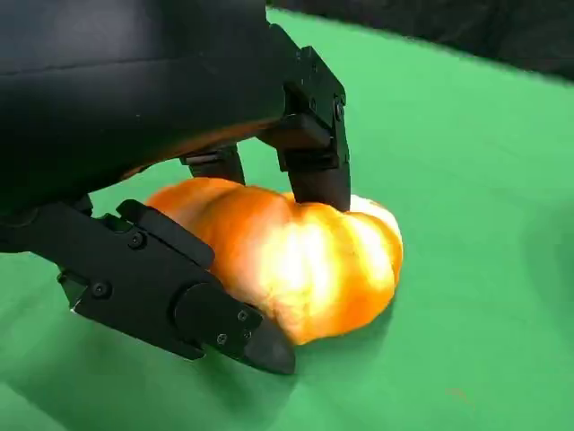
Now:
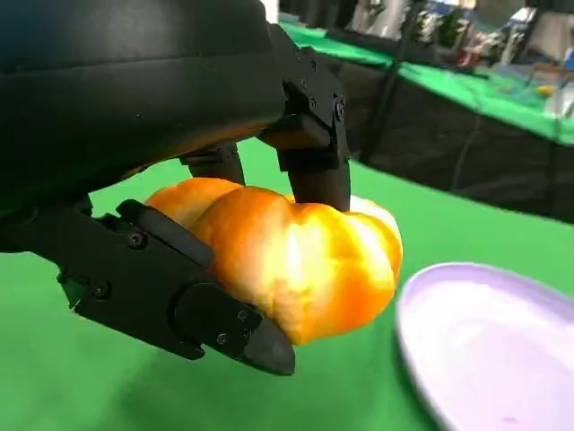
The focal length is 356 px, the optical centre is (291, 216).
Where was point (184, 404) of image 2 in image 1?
[341, 344]
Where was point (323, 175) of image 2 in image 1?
moved
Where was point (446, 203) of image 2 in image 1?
out of view
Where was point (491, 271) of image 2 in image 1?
out of view
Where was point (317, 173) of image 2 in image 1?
moved
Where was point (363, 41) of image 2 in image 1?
out of view
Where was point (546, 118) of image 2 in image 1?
out of view
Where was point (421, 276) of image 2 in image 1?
out of view
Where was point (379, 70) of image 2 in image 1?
out of view
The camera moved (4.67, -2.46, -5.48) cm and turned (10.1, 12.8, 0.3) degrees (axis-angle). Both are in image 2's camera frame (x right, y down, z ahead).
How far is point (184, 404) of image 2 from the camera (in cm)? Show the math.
In image 1: (341, 344)
Lens distortion: small
With the camera's turn undone = (341, 344) rotated by (-10.1, -12.8, -0.3) degrees = (263, 419)
Parallax in x = 263 - 184 = 79 px
Pixels from centre = 263 - 291 = -28 px
Depth = (focal length * move right - pixels from centre * move ahead) / parallax = (356 * 4.67 - (-28) * (-5.48)) / 79 = (1662.52 - 153.44) / 79 = 1509.08 / 79 = 19.1 cm
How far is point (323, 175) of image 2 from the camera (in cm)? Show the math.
In image 1: it moved, so can't triangulate
Depth by eye ≈ 13.5 cm
